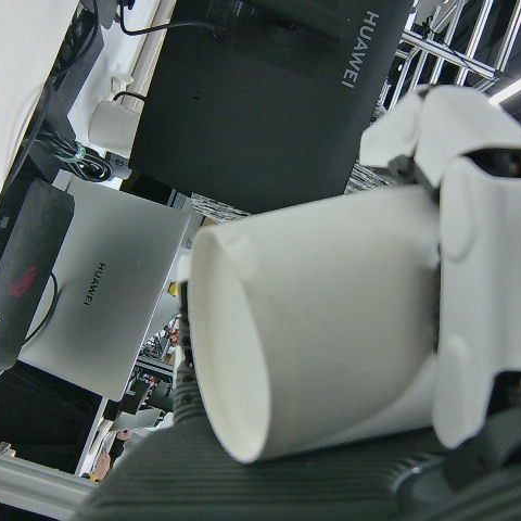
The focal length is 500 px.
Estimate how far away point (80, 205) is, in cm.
82.2
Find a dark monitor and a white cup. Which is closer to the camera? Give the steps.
Dark monitor: at (258, 111), depth ~ 71.3 cm
White cup: at (314, 297), depth ~ 9.7 cm
Comparison: 9.7 < 71.3
Closer to the camera: white cup
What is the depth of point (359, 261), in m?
0.100
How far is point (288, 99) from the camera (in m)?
0.708
